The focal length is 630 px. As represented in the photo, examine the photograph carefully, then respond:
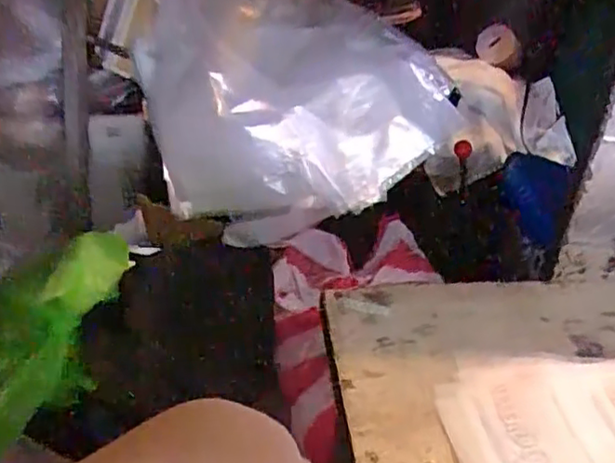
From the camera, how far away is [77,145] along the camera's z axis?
105.1 centimetres

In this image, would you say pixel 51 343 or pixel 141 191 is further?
pixel 141 191

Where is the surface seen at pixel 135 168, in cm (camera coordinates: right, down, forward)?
(-28.6, -10.5, 103.6)

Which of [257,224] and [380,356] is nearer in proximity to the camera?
[380,356]

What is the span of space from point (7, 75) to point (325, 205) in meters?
0.535

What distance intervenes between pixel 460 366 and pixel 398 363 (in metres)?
0.054

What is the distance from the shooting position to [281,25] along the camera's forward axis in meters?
0.909

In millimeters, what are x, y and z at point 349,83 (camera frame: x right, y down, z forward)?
(57, -203, 864)

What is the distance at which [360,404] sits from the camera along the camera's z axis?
1.709ft

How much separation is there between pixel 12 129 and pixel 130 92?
0.681 ft

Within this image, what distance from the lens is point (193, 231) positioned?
0.977 meters

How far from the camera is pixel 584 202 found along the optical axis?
714 mm

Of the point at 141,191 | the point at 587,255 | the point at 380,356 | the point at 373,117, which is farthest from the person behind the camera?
the point at 141,191

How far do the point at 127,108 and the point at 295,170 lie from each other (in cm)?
32.3

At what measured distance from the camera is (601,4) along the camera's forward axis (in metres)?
1.351

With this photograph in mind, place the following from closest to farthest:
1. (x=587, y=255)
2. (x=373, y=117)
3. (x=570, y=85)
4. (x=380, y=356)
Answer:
1. (x=380, y=356)
2. (x=587, y=255)
3. (x=373, y=117)
4. (x=570, y=85)

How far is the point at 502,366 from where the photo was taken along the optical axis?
56.7 centimetres

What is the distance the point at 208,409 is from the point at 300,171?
503 millimetres

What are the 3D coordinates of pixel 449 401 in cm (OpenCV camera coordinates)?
(11.9, 14.3, 53.0)

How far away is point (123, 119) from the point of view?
1021mm

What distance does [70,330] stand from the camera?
70.5cm

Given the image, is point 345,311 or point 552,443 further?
point 345,311

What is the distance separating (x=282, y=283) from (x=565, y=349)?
45.9 centimetres
